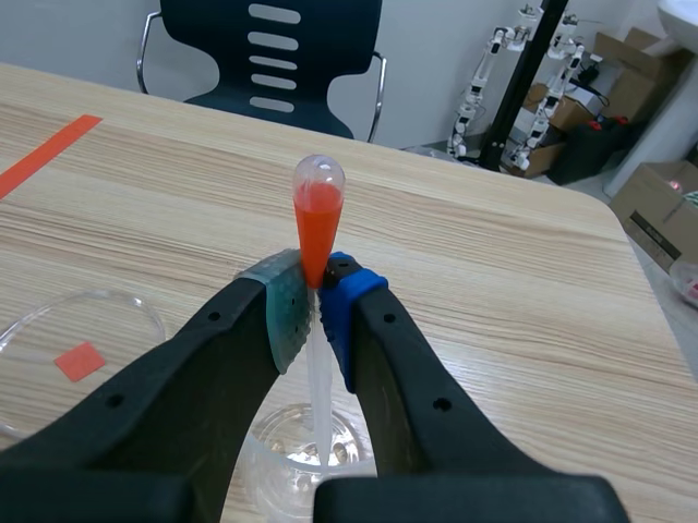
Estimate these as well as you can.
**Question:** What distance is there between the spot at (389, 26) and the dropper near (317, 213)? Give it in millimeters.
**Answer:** 1435 millimeters

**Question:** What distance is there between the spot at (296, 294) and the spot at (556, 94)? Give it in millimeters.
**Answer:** 1717 millimeters

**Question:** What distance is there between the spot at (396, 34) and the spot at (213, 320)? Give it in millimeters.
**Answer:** 1476 millimeters

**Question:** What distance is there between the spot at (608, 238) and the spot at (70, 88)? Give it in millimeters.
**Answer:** 559 millimeters

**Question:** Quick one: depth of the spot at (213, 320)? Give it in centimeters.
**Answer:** 7.7 centimeters

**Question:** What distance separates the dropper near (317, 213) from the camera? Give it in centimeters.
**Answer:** 8.8 centimeters

